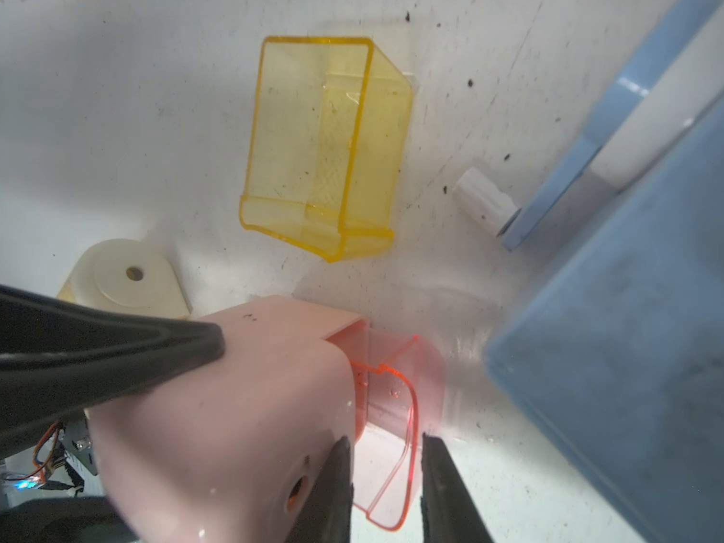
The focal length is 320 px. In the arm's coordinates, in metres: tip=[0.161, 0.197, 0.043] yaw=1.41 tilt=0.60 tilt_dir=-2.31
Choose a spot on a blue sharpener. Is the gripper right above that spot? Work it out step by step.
Blue sharpener: at (658, 316)
Going straight down, the gripper lands at: (420, 392)
Gap right in the image ≈ 0.055 m
Gap up in the image ≈ 0.049 m
Image right, in the arm's axes = (cos(yaw), sin(yaw)) = (cos(1.41), sin(1.41)) = (0.160, 0.987)
Image up, in the arm's axes = (-sin(yaw), cos(yaw)) = (-0.987, 0.160)
Move = gap right · image right + gap up · image up = 0.055 · (0.160, 0.987) + 0.049 · (-0.987, 0.160) = (-0.040, 0.062) m
New position = tip + move = (0.161, 0.197) + (-0.040, 0.062) = (0.121, 0.259) m
Distance to move = √((-0.040)² + 0.062²) = 0.074 m
Lined up (within 0.02 m)? 0.074 ≥ 0.02, so no
